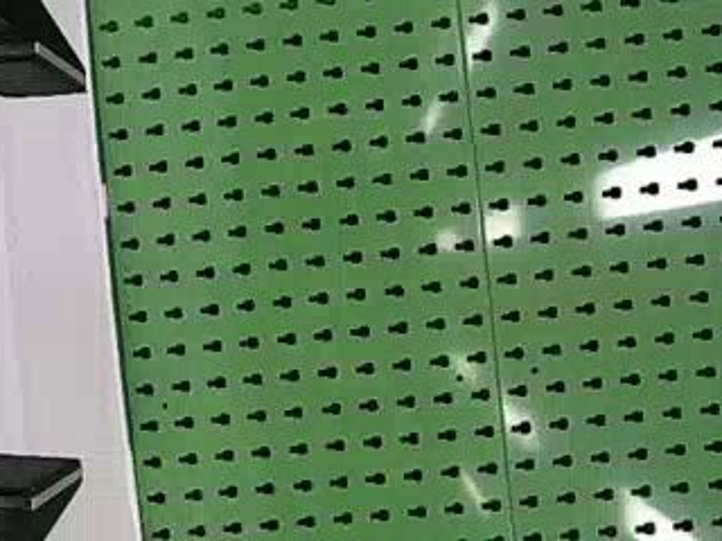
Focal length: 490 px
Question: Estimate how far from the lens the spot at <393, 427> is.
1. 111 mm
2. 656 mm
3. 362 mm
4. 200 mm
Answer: 2

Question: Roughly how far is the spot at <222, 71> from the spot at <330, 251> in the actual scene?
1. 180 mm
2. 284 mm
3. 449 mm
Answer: 2

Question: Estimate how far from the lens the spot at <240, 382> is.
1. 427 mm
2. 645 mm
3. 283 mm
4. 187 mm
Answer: 2

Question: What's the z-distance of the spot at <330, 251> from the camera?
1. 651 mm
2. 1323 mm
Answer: 1

